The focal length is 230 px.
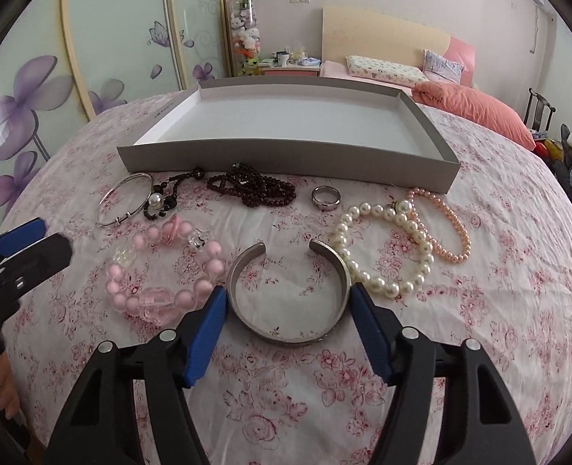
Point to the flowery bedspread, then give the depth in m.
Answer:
(477, 324), 0.101 m

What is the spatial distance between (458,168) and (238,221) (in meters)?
0.182

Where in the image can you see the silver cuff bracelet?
(286, 294)

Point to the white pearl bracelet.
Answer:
[383, 249]

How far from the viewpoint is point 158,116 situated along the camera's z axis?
236 mm

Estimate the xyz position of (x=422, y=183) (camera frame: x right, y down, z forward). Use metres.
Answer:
(0.115, -0.041, 0.167)

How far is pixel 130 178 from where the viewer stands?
20.1cm

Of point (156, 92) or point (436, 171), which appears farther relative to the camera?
point (156, 92)

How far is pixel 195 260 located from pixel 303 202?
0.281 feet

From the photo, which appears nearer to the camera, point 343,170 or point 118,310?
point 118,310

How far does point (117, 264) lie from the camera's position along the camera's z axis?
133mm

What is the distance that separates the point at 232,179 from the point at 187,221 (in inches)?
2.03

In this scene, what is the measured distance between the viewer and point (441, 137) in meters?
0.176

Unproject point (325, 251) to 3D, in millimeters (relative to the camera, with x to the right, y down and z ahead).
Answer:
(23, 11, 137)

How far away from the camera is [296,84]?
295 millimetres

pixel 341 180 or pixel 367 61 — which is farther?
pixel 367 61

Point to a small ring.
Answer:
(326, 197)

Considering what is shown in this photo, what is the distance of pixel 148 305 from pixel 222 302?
0.168 feet

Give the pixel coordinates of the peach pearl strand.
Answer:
[447, 227]

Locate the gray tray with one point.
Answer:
[282, 159]

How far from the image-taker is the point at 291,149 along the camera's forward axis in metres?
0.165

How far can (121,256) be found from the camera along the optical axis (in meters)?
0.142

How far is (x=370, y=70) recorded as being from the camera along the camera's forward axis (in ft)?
4.235
